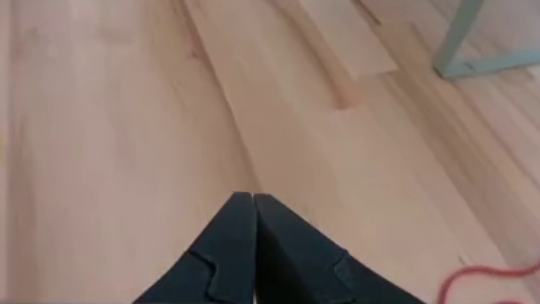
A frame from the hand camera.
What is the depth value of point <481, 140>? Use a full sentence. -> The camera sees point <481, 140> at a depth of 32.2 centimeters.
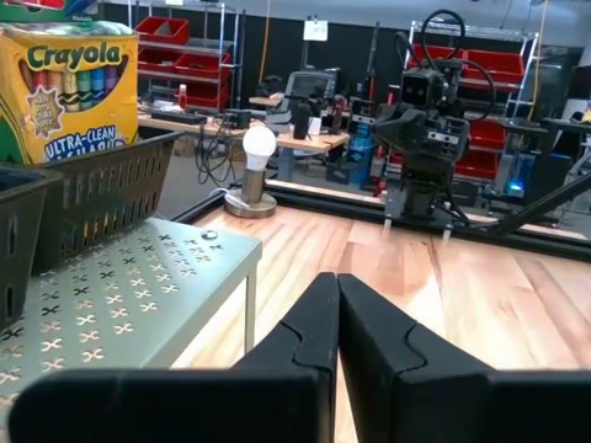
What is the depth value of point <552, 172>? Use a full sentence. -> The camera sees point <552, 172> at a depth of 318.5 centimeters.
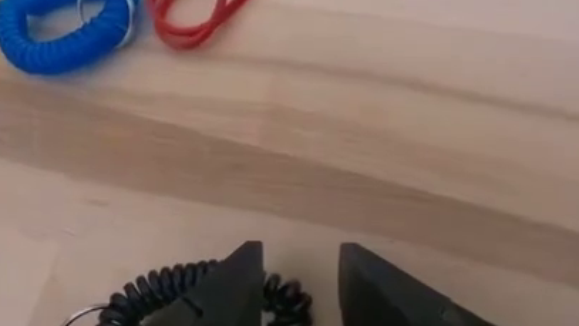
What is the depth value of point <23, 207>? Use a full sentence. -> The camera sees point <23, 207> at a depth of 14.9 centimeters.
